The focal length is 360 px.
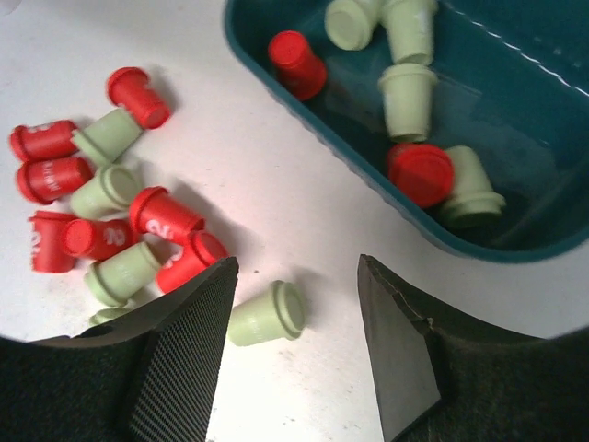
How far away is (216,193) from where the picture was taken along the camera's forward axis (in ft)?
0.878

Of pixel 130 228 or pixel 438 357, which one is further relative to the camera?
pixel 130 228

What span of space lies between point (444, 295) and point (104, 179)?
0.786ft

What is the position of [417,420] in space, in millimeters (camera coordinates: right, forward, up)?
(26, 76, -42)

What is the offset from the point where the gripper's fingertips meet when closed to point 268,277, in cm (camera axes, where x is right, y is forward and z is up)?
(-1.4, 9.6, -1.9)

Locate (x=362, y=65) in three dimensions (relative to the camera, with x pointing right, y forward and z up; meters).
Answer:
(0.048, 0.265, 0.116)

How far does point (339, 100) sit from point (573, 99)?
15.0 cm

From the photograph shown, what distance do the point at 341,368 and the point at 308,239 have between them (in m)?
0.084

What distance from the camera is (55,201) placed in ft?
0.968

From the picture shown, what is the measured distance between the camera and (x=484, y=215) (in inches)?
7.86

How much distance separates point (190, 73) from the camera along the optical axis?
29.9 cm

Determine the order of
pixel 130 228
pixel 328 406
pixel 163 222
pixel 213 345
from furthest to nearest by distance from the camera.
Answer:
pixel 130 228 → pixel 163 222 → pixel 328 406 → pixel 213 345

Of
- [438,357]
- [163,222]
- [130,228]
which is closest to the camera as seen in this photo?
[438,357]

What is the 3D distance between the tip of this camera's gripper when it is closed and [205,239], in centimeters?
9.9

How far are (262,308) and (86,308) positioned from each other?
0.149 metres

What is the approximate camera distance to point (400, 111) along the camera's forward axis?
22.4 cm

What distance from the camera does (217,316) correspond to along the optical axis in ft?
0.394

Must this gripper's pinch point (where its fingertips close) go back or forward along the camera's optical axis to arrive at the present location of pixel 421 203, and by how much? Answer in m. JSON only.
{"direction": "forward", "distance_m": 0.053}

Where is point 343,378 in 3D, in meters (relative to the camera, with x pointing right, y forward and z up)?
(0.028, 0.220, -0.094)

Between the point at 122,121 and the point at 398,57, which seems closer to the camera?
the point at 398,57

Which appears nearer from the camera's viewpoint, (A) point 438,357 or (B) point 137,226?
(A) point 438,357

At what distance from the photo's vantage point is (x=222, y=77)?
29.2 cm

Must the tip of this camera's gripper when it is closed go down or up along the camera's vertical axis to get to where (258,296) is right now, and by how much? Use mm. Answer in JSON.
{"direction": "down", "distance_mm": 27}

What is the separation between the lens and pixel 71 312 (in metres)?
0.269

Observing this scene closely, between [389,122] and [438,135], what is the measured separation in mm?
38

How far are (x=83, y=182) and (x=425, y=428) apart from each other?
28.9 cm

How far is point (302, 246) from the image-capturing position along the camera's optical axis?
0.803 ft
